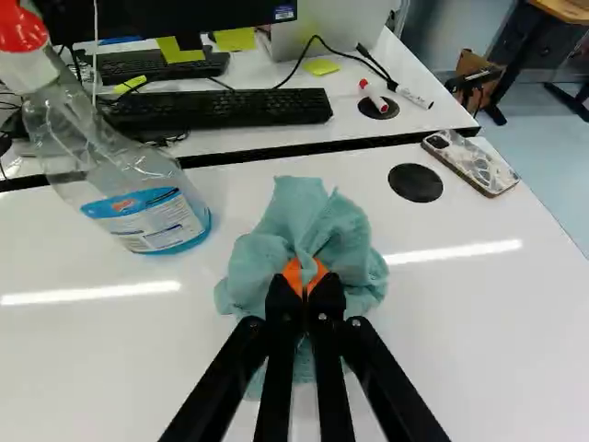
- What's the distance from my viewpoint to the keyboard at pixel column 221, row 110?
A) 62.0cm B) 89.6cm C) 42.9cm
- C
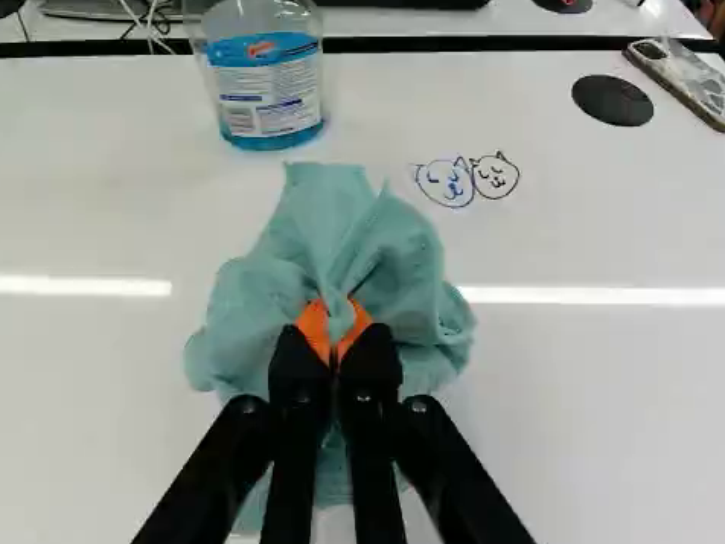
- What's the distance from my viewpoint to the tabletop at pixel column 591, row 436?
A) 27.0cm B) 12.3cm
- A
